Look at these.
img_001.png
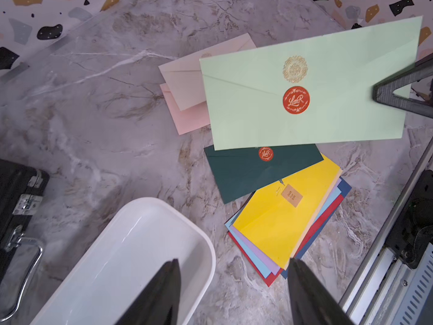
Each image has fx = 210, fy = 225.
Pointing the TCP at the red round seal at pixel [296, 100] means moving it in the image up.
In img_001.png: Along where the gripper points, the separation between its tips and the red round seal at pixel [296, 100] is 168 mm.
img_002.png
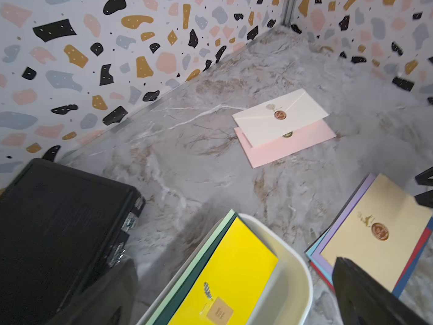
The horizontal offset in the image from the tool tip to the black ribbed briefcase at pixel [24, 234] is 305 mm to the left.
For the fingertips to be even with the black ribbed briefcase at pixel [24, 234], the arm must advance 156 mm.
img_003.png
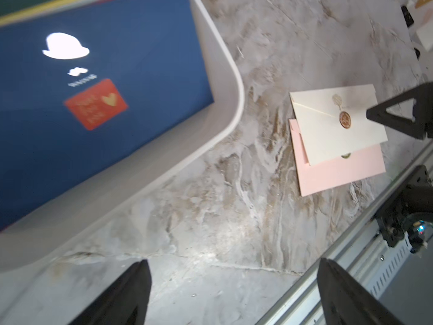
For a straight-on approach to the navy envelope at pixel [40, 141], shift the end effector 142 mm to the left and 28 mm up.
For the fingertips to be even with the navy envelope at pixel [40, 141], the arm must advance 76 mm.
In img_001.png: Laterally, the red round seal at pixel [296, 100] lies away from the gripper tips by 69 mm to the right.
